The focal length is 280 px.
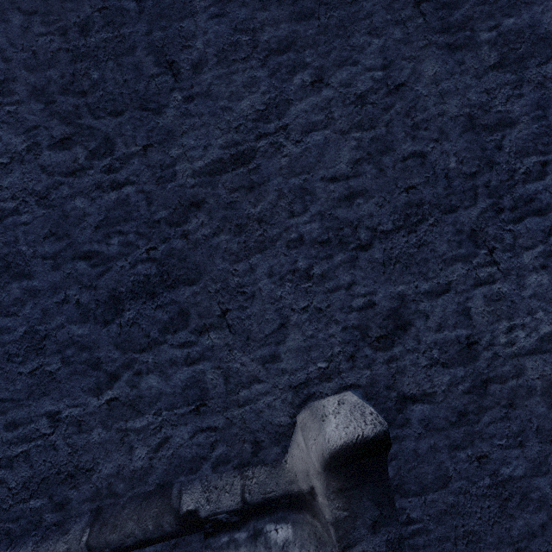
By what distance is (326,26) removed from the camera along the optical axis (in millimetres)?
2062

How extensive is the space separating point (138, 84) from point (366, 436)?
9.18ft

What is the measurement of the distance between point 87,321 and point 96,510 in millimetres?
1240

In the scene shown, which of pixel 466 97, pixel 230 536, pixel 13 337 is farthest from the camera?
pixel 466 97

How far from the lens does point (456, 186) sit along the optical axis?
6.40ft

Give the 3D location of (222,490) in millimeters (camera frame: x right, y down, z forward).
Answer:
(-351, 1394, 1795)

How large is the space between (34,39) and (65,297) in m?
1.97

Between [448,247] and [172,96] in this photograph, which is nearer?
[448,247]

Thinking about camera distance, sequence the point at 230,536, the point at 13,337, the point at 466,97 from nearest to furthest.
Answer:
the point at 230,536 < the point at 13,337 < the point at 466,97

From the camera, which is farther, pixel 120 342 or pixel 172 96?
pixel 172 96

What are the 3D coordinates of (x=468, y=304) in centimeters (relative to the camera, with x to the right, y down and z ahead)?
(132, 19, 189)

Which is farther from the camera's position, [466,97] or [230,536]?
[466,97]

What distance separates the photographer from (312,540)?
164 centimetres

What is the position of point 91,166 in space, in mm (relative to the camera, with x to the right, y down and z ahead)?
(-1347, -805, 2020)

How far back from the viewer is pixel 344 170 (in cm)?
198

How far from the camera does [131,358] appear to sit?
1.93m

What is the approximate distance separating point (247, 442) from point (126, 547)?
0.94 meters

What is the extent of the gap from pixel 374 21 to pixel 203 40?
1291mm

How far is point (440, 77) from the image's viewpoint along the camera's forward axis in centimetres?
201

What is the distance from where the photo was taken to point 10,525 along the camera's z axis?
5.84ft

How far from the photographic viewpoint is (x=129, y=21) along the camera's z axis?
6.92 ft

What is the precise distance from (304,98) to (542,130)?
1702 mm

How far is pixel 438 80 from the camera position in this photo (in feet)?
6.59
